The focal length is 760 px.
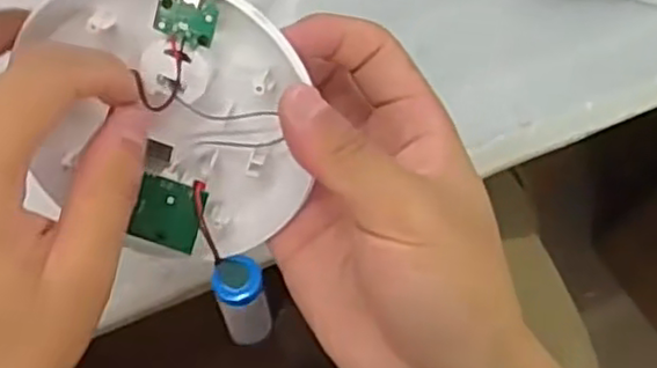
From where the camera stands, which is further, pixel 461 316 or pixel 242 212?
pixel 242 212

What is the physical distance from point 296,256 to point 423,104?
71mm

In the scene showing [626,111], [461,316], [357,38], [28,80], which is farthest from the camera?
[626,111]

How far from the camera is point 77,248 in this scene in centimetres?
23.1

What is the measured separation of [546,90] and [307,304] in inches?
10.03

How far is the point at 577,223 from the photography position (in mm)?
1186

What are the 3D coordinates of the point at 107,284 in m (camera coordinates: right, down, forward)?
(-0.068, 0.031, 0.240)

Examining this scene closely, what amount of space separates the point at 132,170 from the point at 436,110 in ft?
0.342

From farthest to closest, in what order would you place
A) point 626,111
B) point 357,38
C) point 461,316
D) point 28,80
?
point 626,111, point 357,38, point 461,316, point 28,80

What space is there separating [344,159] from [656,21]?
332 mm

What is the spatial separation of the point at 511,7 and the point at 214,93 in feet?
0.914

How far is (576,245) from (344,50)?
3.350 ft

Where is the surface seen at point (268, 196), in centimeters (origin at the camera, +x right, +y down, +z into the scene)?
(-2.2, 0.4, 27.9)

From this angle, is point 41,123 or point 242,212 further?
point 242,212

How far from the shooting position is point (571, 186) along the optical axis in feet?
3.839

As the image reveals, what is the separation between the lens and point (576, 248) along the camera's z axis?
1197mm

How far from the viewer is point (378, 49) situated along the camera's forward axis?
0.862 ft

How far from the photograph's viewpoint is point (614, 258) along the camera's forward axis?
3.723 ft

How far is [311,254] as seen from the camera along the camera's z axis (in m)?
0.271

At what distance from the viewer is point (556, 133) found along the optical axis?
17.62 inches

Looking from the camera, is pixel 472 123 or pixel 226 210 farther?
pixel 472 123

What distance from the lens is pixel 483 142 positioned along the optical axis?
0.449 meters

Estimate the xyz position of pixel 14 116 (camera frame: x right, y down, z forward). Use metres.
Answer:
(-0.086, -0.019, 0.210)
